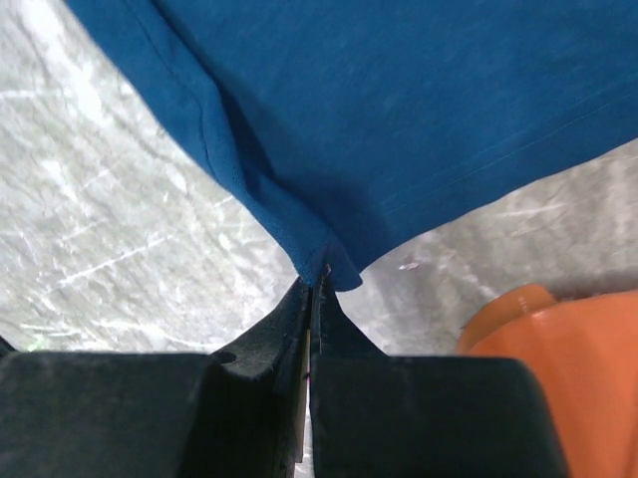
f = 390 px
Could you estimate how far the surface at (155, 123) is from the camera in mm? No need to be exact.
Around 174 millimeters.
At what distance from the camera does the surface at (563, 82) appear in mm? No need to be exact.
Around 145 millimeters.
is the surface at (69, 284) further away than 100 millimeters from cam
Yes.
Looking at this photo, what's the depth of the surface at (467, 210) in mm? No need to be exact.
Around 176 millimeters.
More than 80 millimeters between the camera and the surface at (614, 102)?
Yes.
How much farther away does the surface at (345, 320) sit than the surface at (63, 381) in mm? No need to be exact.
Around 67 millimeters.
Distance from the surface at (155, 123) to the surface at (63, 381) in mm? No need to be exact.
Around 163 millimeters.
